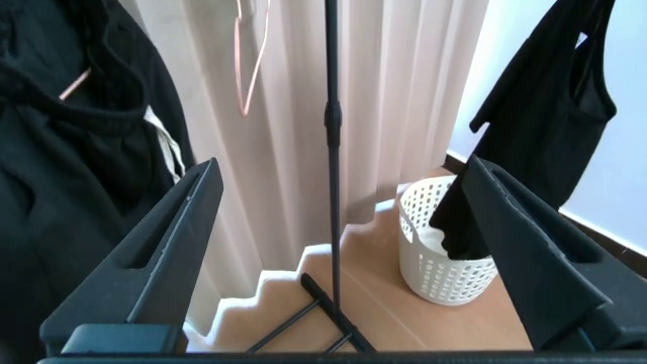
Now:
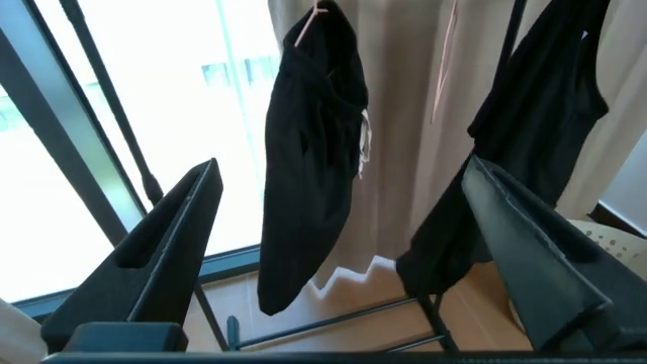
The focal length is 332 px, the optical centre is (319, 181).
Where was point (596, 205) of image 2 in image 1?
[446, 156]
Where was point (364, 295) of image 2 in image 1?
[261, 319]
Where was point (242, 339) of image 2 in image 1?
out of view
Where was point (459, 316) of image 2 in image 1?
[362, 304]
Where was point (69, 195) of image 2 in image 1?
out of view
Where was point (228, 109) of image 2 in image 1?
out of view
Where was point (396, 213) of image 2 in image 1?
[268, 219]
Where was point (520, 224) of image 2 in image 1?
on the gripper
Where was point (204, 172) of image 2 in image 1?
on the gripper
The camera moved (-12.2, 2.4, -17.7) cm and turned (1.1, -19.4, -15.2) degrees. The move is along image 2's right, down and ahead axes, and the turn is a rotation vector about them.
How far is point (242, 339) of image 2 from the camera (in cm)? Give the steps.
Match in image 1: out of view, so can't triangulate
Depth ≈ 125.5 cm
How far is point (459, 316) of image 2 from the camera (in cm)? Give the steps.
Match in image 1: (362, 304)
Lens distortion: small
Without the rotation = (362, 304) rotated by (-1.1, 19.4, 15.2) degrees = (446, 346)
Disparity in y = 346 − 316 = 30 px
Pixels from centre = 346 − 181 = 165 px
Depth = (focal length × move down − pixels from centre × move ahead) ÷ disparity = (332 × 2.4 − 165 × (-17.7)) ÷ 30 = (796.8 − (-2920.5)) ÷ 30 = 3717.3 ÷ 30 = 123.9 cm
